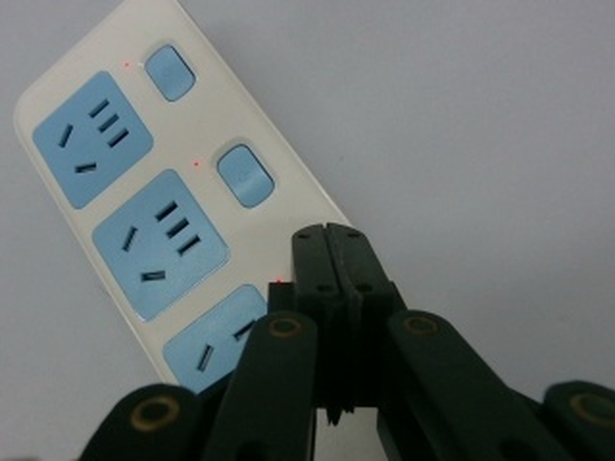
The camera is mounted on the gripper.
How far is the small blue switch at pixel (243,175) from where the picture was taken, in meters?
Answer: Approximately 0.119 meters
please estimate depth for the power strip at pixel (58,91)
I need it in meters.
Answer: Approximately 0.133 meters
What's the camera's distance to the spot at pixel (444,283), in meters?
Answer: Approximately 0.134 meters
